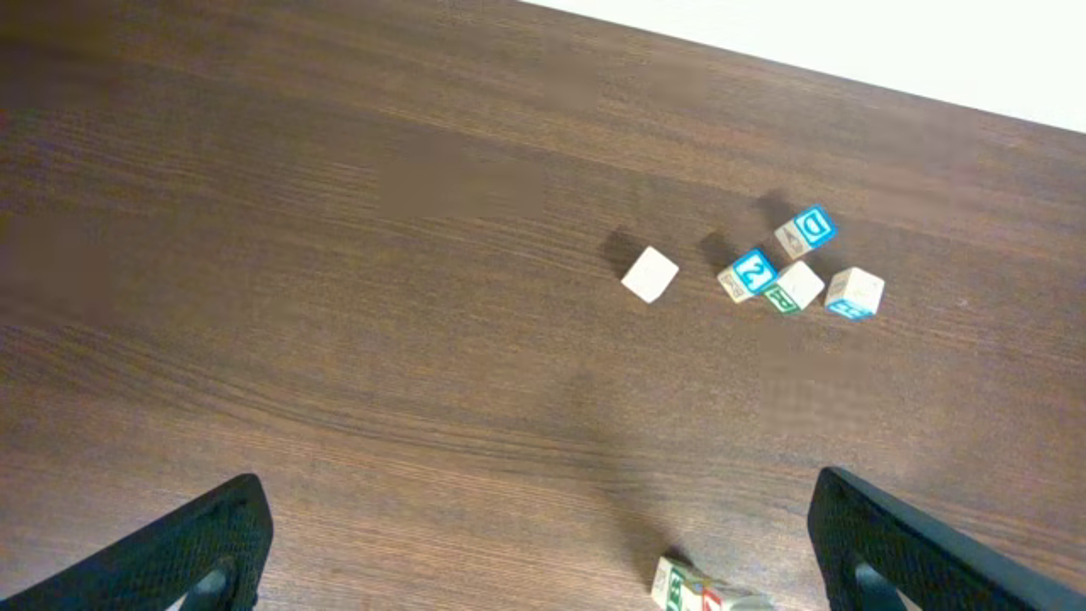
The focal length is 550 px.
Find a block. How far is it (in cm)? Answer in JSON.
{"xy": [654, 270], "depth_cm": 44.2}
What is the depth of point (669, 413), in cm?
45.0
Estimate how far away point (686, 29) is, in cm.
52.0
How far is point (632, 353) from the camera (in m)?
0.46
